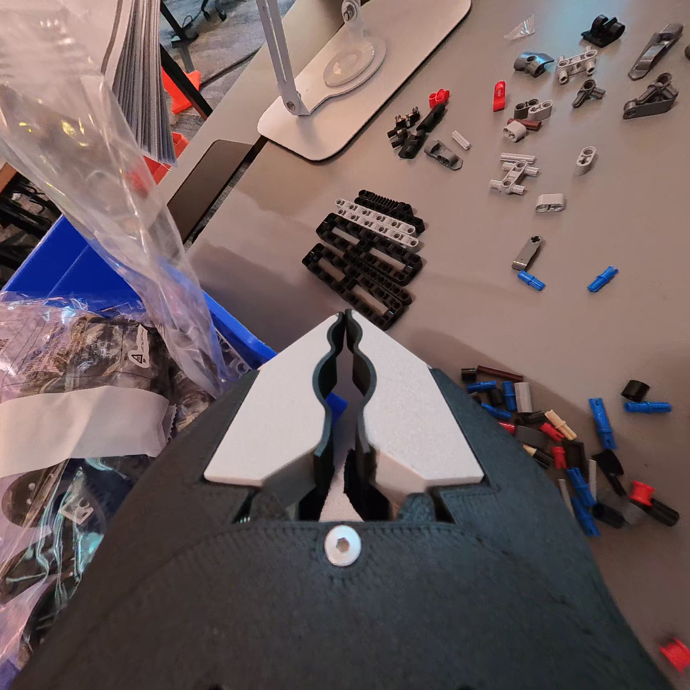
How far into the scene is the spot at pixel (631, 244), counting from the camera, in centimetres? Approximately 16.5 centimetres
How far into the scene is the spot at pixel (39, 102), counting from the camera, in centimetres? Approximately 10.1 centimetres
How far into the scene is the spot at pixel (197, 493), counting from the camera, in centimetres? Approximately 6.1 centimetres
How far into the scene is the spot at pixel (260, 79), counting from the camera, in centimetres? Approximately 42.2 centimetres
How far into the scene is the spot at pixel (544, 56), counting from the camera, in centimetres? Approximately 22.7 centimetres
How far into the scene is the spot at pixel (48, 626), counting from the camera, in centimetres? Approximately 11.5 centimetres
